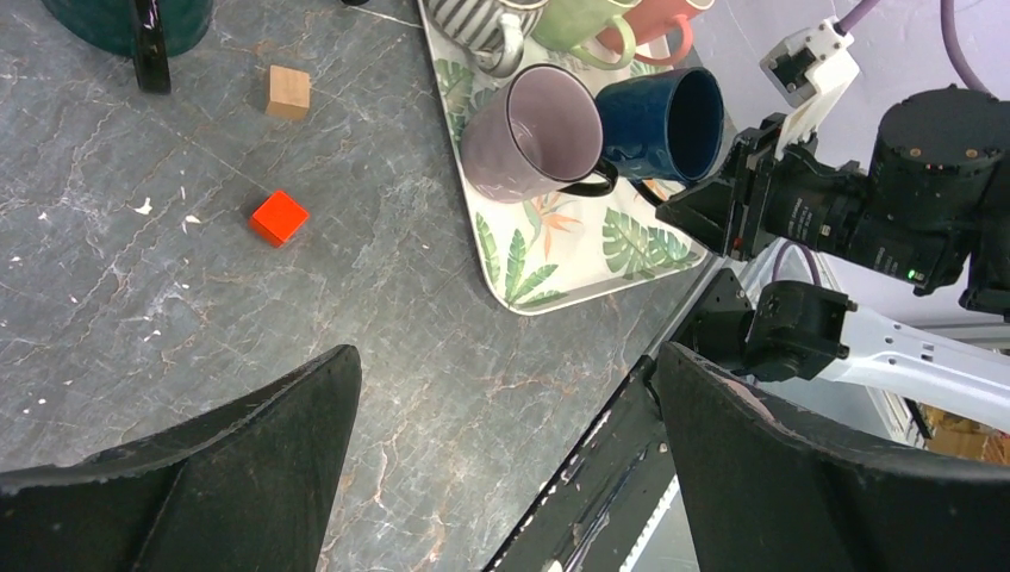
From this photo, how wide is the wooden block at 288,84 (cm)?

roughly 2.5 centimetres

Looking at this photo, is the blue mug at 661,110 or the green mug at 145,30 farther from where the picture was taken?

That would be the blue mug.

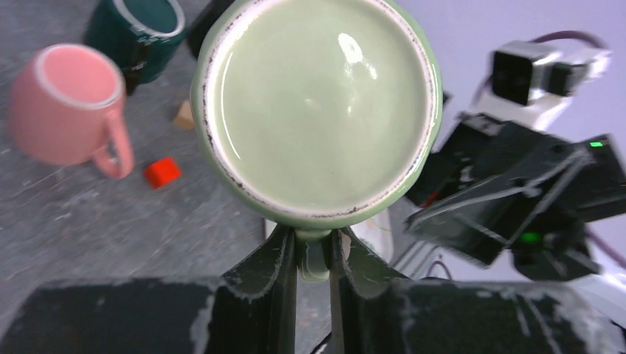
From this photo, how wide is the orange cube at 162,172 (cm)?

roughly 3.6 centimetres

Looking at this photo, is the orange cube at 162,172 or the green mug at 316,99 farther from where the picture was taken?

That would be the orange cube.

